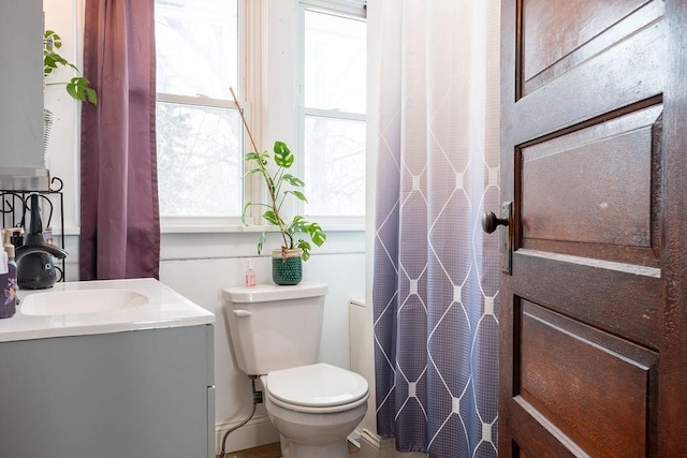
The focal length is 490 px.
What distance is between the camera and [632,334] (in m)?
0.59

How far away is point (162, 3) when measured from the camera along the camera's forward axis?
6.60ft

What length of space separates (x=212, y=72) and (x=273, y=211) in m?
0.67

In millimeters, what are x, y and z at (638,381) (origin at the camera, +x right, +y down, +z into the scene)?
(356, 184, 586)

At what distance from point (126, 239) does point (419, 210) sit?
107cm

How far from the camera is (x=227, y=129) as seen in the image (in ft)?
7.04

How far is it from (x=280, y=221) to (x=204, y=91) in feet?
2.17

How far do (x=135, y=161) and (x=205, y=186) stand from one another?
1.07ft

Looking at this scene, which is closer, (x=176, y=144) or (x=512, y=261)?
(x=512, y=261)

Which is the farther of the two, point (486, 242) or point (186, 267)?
point (186, 267)

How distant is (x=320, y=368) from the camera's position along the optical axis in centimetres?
187

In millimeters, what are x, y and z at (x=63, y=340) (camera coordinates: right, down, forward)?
(-559, 223, 971)

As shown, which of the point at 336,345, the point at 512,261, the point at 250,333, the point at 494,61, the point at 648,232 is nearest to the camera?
the point at 648,232

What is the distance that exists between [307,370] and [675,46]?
1598mm

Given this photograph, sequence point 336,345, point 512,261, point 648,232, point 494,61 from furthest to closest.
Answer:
point 336,345, point 494,61, point 512,261, point 648,232

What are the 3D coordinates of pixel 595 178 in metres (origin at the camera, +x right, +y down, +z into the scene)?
(0.35, -0.07, 0.67)

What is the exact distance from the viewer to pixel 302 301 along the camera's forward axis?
199 cm

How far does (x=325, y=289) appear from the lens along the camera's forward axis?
2.06m

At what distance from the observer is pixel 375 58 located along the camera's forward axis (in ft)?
6.19

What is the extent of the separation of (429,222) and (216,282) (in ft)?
3.17

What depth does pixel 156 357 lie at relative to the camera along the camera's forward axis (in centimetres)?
106

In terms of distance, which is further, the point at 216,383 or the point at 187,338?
the point at 216,383

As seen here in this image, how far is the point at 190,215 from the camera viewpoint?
2.08m
